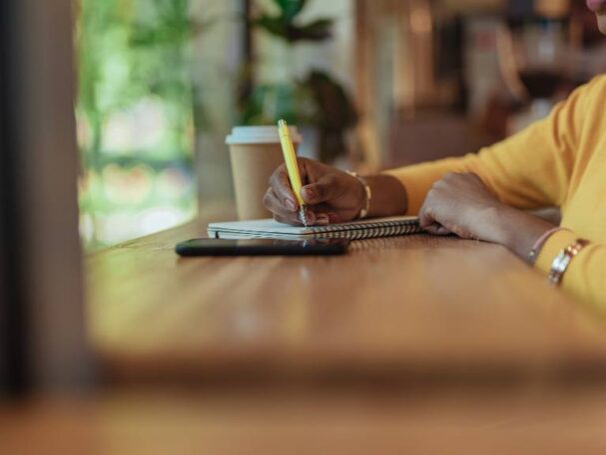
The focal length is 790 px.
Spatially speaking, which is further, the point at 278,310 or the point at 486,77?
the point at 486,77

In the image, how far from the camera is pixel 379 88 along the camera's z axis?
4719 mm

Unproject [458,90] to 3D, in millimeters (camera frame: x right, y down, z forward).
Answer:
(968, -850, 4926)

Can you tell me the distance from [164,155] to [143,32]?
50 centimetres

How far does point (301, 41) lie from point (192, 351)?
6.40 ft

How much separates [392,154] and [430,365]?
2612 mm

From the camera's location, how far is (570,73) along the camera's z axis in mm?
4102

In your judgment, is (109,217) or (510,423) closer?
(510,423)

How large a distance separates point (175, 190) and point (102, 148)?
0.54 m

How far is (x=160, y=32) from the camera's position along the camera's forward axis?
2.45 m

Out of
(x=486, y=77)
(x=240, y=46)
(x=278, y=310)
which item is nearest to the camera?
(x=278, y=310)

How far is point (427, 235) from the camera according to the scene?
0.99 m

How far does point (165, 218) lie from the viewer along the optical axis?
9.54 feet

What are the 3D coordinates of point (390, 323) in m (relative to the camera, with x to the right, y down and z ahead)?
(0.05, 0.05, 0.43)

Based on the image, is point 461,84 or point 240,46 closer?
point 240,46

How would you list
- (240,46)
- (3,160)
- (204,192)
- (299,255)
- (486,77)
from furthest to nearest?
(486,77)
(240,46)
(204,192)
(299,255)
(3,160)

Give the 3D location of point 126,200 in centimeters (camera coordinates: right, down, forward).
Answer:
(-64, -10, 286)

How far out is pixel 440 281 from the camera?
58cm

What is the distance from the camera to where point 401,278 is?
0.60 meters

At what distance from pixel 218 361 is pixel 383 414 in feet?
0.27

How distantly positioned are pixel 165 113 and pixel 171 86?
0.10 m

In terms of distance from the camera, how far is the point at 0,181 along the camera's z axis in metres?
0.30

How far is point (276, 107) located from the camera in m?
2.24
